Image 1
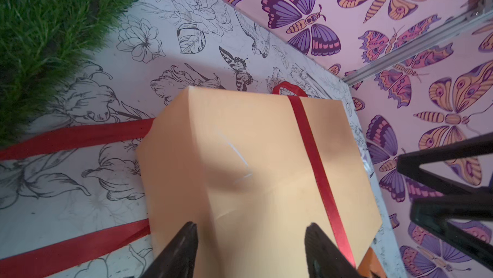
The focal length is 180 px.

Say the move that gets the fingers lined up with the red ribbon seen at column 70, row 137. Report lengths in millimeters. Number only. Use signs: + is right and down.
[-166, -5]
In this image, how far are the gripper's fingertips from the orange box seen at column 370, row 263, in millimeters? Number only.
301
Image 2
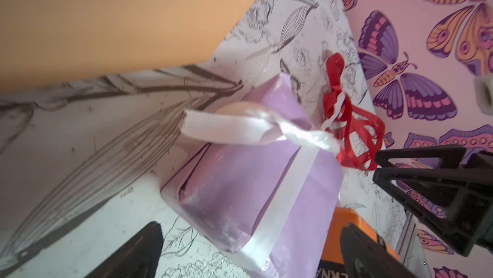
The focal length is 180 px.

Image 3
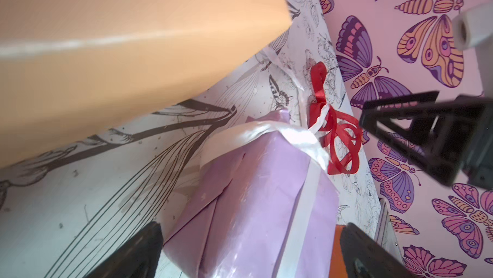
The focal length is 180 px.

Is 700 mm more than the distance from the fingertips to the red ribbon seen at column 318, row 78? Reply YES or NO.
YES.
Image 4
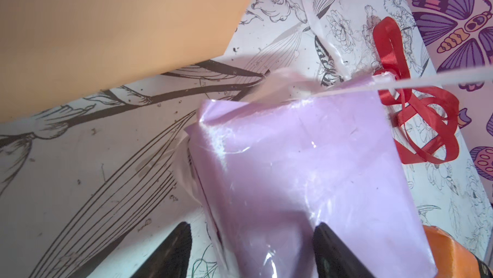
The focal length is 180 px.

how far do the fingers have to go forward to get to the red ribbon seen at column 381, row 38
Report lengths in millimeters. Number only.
272
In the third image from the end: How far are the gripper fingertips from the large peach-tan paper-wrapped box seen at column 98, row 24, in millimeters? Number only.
131
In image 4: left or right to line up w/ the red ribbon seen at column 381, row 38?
right
